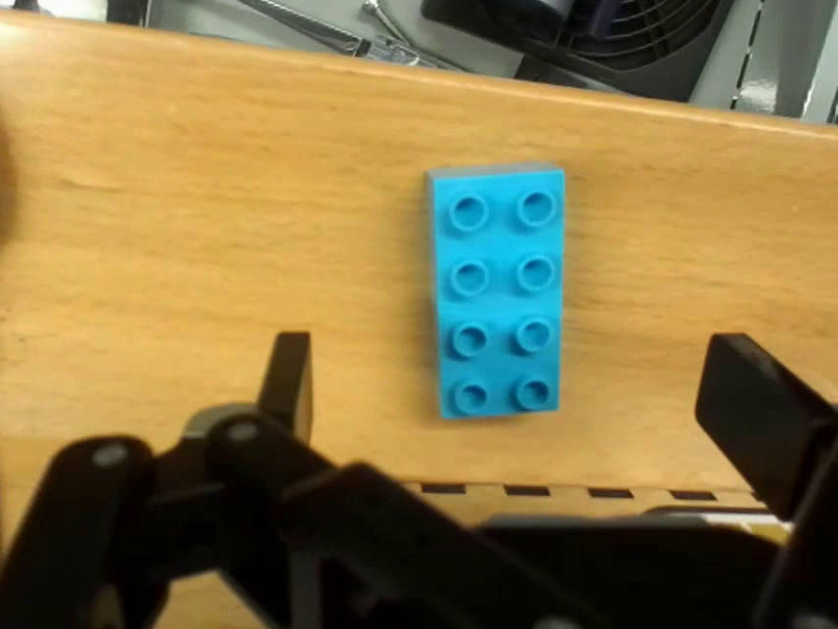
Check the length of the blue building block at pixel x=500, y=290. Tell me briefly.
Maybe 7.6 cm.
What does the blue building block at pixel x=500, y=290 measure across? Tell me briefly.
Looks like 3.7 cm.
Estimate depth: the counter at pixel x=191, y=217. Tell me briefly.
21.7 cm, roughly.
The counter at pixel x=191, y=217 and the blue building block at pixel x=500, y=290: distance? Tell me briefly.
Best guess: 9.5 cm.
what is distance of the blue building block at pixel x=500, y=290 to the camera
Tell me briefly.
The depth is 20.8 cm.
